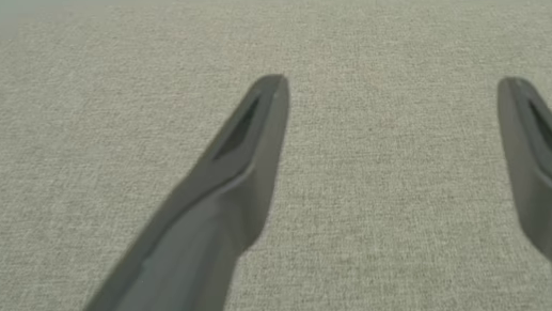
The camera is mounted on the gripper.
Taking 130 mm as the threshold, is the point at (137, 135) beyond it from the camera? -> Yes.
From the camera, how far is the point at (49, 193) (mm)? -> 295 mm.
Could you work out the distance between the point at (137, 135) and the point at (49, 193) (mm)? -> 53 mm.
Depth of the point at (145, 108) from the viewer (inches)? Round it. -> 13 in.
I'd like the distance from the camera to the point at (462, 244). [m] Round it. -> 0.23 m.
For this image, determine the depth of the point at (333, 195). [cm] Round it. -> 26 cm.
